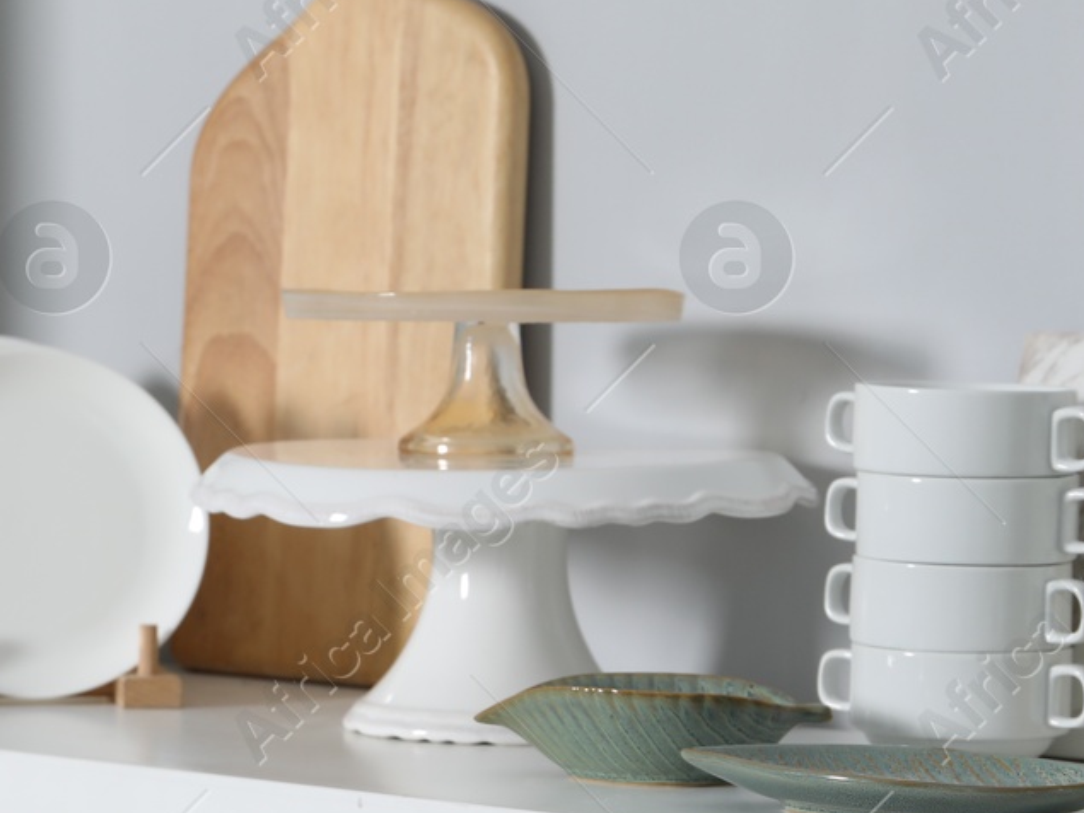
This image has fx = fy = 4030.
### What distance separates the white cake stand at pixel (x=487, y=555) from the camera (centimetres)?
205 cm

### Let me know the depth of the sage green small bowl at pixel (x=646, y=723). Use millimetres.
1848 mm

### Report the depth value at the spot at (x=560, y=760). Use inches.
74 in

